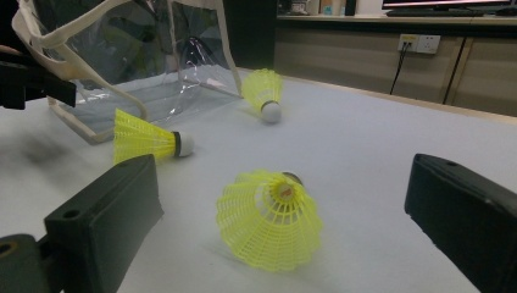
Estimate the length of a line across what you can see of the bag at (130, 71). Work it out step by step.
Physical size ~ 23.9 cm
Opposite edges: (51, 71), (235, 71)
Apparent size = 235 - 51 = 184 px
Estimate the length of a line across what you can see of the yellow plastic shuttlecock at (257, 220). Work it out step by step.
Physical size ~ 6.4 cm
Opposite edges: (217, 220), (320, 220)
Apparent size = 320 - 217 = 103 px
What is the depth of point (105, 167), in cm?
27.1
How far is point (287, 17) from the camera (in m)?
1.872
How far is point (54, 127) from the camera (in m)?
0.365
